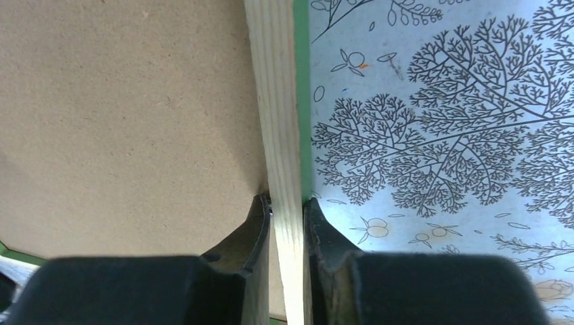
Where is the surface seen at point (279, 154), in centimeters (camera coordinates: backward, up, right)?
(-12.7, 0.5, -0.5)

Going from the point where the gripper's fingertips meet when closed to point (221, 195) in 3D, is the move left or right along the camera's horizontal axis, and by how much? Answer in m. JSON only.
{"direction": "left", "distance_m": 0.036}

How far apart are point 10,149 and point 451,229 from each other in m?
0.263

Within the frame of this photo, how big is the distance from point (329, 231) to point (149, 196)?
0.416ft

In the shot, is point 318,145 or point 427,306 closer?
point 427,306

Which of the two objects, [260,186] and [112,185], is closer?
[260,186]

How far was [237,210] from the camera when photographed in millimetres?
164

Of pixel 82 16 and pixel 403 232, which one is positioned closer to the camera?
pixel 82 16

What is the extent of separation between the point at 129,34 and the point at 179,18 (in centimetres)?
2.4

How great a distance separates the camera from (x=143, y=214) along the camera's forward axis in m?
0.190

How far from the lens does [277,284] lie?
202 mm

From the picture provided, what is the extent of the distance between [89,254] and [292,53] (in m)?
0.260

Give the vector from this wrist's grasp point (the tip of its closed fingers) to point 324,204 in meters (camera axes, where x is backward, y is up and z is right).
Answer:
(-0.008, -0.003, 0.019)

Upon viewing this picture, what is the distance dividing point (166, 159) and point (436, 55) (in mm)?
129

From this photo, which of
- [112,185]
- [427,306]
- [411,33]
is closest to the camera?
[427,306]

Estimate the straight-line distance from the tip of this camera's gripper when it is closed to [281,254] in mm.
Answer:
37

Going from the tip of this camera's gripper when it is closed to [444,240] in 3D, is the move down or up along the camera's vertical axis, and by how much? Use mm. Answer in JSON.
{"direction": "down", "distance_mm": 20}

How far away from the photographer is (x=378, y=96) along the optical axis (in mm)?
114

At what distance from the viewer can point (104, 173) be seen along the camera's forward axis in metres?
0.172

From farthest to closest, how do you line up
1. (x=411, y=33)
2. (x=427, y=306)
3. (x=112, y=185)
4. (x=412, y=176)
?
(x=112, y=185) > (x=412, y=176) > (x=411, y=33) > (x=427, y=306)

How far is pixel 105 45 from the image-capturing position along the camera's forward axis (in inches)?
4.64

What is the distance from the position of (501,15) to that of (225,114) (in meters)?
0.102

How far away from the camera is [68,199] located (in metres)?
0.203

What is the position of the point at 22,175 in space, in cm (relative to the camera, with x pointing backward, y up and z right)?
(-19.9, -0.7, -18.3)

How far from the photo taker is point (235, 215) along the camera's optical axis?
0.546 ft

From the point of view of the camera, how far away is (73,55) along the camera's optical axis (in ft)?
0.410

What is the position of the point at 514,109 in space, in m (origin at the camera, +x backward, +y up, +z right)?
(-0.104, 0.020, 0.080)
